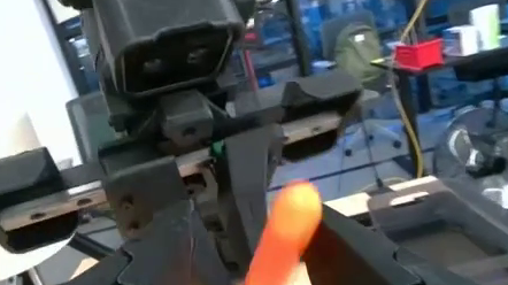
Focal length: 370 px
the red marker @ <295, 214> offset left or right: 0.4 inches right
